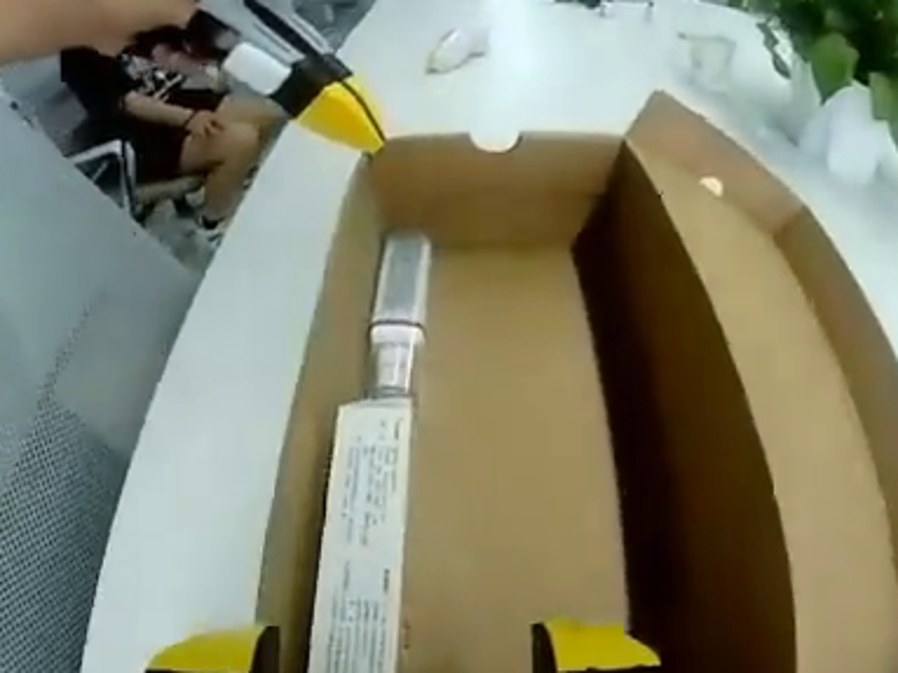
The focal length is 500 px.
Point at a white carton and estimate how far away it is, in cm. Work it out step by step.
Pixel: (359, 578)
Edge pixels: (319, 566), (401, 569)
Span in pixels = √((401 - 319)² + (569 - 566)²) = 82 px
Physical span ≈ 2.7 cm
Depth = focal length × physical span / span in pixels = 500 × 2.7 / 82 = 16.5 cm
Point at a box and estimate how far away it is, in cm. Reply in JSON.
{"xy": [671, 444], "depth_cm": 19.2}
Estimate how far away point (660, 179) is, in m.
0.212
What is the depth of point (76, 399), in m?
0.260
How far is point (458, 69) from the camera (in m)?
0.530
